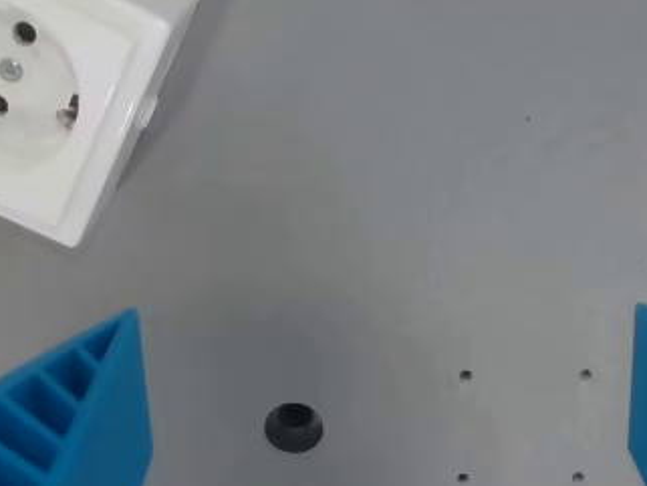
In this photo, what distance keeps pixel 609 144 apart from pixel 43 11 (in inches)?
6.03

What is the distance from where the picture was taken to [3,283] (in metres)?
0.359

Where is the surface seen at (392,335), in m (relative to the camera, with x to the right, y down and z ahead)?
(0.020, 0.028, 0.361)

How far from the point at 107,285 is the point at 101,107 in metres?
0.084

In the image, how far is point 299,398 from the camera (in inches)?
14.55

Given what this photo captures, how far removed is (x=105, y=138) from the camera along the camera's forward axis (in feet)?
0.954

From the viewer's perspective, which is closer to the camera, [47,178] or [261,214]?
[47,178]

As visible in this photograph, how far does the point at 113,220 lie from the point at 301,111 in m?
0.062

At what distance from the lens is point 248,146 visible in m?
0.340

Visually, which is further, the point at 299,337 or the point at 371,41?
the point at 299,337

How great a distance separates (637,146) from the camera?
0.336 m

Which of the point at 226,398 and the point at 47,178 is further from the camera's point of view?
the point at 226,398

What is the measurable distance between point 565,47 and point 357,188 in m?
0.068

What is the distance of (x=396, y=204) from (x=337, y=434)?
7.8cm

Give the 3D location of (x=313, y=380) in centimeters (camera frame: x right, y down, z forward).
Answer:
(-0.3, 4.1, 36.7)

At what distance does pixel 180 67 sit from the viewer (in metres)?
0.333

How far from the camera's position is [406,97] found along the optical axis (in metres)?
0.333

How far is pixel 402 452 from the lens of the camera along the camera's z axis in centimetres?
37.6

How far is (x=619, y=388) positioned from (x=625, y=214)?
0.184ft

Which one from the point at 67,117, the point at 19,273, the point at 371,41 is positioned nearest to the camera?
the point at 67,117

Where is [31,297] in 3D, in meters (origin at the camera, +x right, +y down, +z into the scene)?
(-0.085, 0.016, 0.360)

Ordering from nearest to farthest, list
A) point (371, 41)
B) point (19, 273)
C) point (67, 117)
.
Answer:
point (67, 117) < point (371, 41) < point (19, 273)

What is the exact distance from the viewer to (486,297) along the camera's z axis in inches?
13.97
